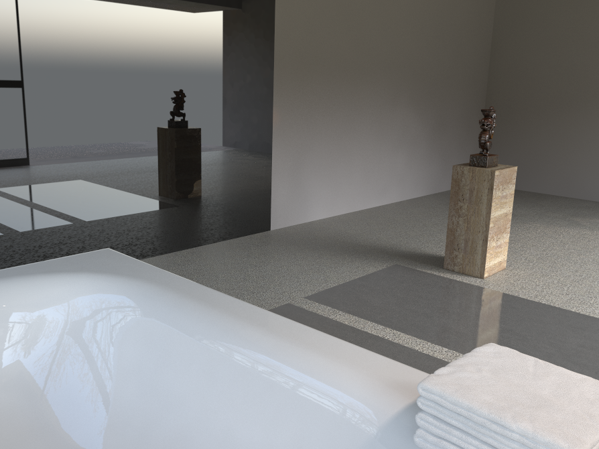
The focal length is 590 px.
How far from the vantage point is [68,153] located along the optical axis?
3452mm

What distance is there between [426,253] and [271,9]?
2135 mm

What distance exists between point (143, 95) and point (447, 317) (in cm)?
228

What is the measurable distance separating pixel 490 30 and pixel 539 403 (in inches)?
264

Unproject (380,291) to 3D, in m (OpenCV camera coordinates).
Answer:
(0.47, 0.40, 3.50)

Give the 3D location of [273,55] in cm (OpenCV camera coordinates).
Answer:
(-20, -128, 451)

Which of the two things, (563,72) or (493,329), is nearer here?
(493,329)

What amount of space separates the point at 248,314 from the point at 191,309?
190mm

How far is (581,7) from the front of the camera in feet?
20.8

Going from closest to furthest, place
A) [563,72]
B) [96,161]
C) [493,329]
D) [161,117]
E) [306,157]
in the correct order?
[493,329] → [96,161] → [161,117] → [306,157] → [563,72]

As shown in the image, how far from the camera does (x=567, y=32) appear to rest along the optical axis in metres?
6.48

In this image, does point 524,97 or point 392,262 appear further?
point 524,97

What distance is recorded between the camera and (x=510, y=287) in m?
3.65

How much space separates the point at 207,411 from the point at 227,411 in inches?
3.1

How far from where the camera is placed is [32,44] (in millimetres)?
3194

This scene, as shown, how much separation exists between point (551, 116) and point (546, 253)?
292 cm

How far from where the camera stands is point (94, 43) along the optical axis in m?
3.45

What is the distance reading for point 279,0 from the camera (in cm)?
445

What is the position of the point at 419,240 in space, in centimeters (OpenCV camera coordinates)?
(94, 12, 468)

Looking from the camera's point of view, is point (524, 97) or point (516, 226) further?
point (524, 97)

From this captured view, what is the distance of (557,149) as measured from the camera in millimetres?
6743

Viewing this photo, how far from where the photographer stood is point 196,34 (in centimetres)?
396

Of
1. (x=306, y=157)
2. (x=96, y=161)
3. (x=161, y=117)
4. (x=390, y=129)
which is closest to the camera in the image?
(x=96, y=161)
